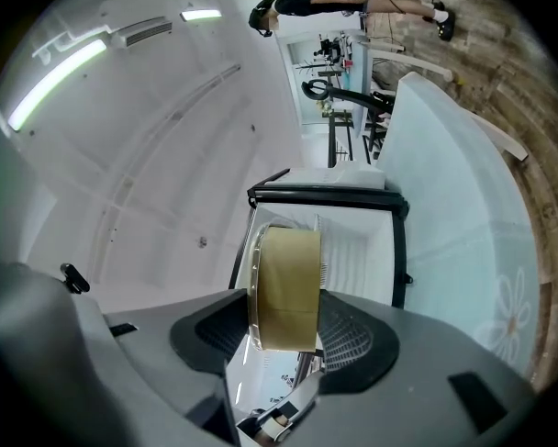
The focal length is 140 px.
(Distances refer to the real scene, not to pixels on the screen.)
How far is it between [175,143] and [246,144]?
2.06 meters

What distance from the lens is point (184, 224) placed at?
2.23 metres

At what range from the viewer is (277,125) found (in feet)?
12.53

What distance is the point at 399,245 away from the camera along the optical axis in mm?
286

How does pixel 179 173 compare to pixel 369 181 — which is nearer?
pixel 369 181

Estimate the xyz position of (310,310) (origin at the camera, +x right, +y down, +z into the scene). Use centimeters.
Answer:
(2.3, 6.6, 9.3)

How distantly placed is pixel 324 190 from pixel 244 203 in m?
3.51

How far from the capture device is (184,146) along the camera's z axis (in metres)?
2.06

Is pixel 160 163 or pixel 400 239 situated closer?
pixel 400 239

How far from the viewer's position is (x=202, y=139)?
7.791 ft

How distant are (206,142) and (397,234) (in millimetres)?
3316

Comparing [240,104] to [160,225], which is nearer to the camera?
[160,225]

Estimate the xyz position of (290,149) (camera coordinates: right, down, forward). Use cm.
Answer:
(38.9, -260.9, 452.2)

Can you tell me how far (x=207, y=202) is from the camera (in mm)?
2676

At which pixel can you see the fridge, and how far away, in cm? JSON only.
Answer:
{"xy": [356, 235], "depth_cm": 49.5}

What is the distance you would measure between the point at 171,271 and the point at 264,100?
4.67 metres

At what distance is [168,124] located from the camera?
161.9cm

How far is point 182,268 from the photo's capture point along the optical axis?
7.016 feet

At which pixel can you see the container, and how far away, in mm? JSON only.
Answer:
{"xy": [284, 284], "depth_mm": 96}
